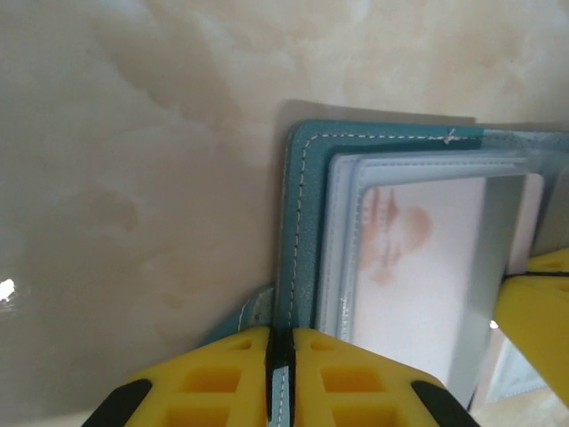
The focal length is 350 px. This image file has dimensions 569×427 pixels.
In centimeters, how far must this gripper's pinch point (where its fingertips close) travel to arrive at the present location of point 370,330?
2.5

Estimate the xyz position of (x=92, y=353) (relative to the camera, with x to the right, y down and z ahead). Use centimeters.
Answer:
(-4.2, 3.1, 7.8)

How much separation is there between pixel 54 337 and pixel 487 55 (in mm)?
125

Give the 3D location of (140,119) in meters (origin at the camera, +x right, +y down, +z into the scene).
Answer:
(-0.026, -0.018, 0.066)

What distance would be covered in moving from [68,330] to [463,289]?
0.340ft

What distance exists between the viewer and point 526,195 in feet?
0.318

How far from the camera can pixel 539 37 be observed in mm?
95

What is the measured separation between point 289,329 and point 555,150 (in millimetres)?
99

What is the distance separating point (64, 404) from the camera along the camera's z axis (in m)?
0.080

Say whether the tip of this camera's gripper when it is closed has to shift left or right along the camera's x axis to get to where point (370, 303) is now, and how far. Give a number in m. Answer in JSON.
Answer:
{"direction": "right", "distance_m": 0.024}

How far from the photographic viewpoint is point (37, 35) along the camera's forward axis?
0.057m

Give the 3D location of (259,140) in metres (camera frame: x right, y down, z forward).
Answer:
(-0.004, -0.017, 0.076)

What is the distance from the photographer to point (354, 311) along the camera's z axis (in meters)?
0.093

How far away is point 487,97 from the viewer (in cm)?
9.6

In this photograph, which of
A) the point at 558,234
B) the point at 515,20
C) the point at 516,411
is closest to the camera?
the point at 515,20

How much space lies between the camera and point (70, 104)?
0.062 metres

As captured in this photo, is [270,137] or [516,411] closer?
[270,137]

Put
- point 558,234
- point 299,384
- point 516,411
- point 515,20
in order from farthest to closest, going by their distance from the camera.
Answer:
point 516,411 > point 558,234 > point 515,20 > point 299,384

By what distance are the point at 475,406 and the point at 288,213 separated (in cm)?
10.4

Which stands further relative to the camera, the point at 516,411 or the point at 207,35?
the point at 516,411

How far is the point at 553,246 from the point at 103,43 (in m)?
0.145

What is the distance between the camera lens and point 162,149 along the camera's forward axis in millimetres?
70

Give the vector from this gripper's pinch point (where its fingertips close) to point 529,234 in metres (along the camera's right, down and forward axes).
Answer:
(0.073, -0.029, 0.008)

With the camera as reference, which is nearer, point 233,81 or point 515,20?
point 233,81

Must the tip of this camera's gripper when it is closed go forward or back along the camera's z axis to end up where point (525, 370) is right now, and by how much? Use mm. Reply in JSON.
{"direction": "forward", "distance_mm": 36}

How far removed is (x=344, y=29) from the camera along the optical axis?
75 mm

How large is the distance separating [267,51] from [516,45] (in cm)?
7.1
